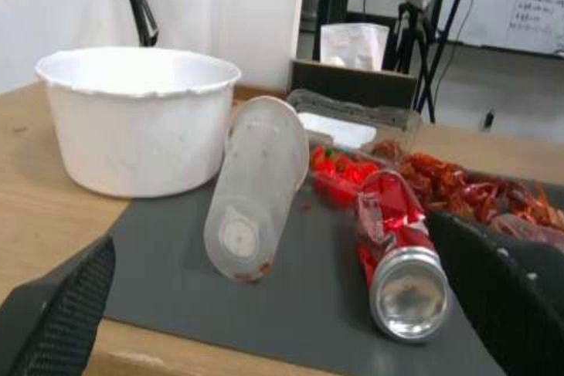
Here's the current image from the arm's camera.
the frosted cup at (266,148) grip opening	7 cm
